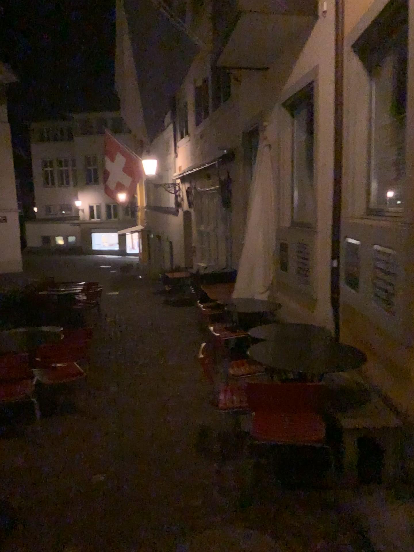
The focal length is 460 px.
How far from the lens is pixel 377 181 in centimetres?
366

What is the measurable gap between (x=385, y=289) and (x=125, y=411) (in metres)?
2.60

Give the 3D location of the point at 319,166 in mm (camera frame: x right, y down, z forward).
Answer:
(1181, -1085, 4812)

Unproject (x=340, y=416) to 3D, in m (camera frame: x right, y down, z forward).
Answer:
(0.84, 0.91, 2.86)

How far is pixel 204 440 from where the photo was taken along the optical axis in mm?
3545

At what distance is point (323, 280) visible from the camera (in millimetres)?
4801

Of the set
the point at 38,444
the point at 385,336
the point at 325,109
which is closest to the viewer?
the point at 385,336

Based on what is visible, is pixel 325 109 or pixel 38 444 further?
pixel 325 109

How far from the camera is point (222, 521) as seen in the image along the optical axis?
2521 mm

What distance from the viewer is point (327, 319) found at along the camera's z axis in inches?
189

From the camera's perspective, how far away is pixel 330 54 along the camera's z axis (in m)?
4.42

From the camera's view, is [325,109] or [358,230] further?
[325,109]

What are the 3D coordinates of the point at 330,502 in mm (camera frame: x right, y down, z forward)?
(714, 1341, 2658)

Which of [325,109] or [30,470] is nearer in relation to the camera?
[30,470]

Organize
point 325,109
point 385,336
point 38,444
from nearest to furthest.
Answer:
1. point 385,336
2. point 38,444
3. point 325,109

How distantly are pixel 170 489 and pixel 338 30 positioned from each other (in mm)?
4044

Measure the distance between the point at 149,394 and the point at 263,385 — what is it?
2437 mm

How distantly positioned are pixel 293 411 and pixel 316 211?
2.83 metres

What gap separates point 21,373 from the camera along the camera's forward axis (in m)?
3.59

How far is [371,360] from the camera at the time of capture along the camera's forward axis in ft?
11.3

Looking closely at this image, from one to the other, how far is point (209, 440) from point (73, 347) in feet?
4.70

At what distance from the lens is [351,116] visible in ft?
12.5

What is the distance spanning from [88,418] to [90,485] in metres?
1.17
